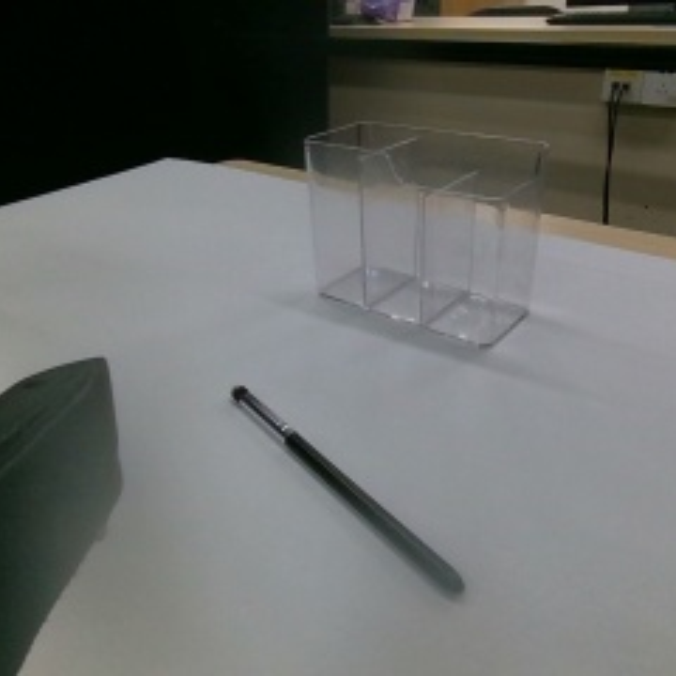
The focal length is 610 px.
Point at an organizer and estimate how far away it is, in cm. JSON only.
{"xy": [423, 192], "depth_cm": 31.6}
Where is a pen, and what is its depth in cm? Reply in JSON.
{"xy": [421, 556], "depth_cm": 21.2}
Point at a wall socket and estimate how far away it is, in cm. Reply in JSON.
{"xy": [657, 88], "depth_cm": 131.8}
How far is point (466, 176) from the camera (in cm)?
35.5
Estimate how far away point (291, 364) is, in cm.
33.1
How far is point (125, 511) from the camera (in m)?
0.242
